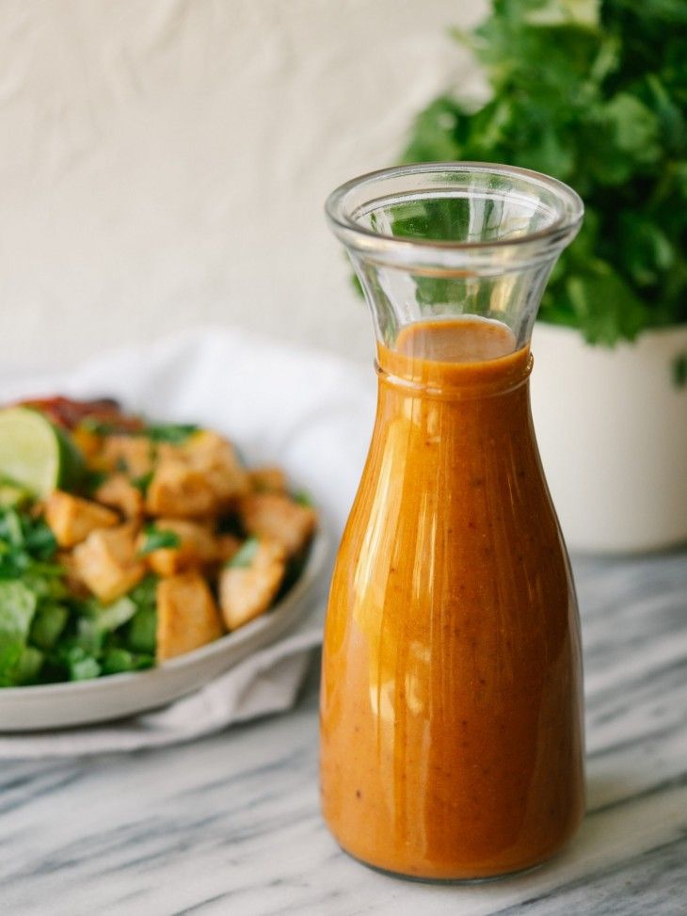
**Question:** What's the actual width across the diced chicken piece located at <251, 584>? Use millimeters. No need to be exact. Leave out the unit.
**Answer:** 18

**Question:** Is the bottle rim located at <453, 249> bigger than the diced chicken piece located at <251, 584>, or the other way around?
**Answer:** bottle rim

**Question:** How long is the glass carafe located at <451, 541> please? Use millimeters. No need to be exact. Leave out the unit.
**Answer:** 169

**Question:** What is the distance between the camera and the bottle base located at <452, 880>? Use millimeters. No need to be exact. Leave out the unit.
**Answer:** 457

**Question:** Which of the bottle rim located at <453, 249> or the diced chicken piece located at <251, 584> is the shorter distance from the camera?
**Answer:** bottle rim

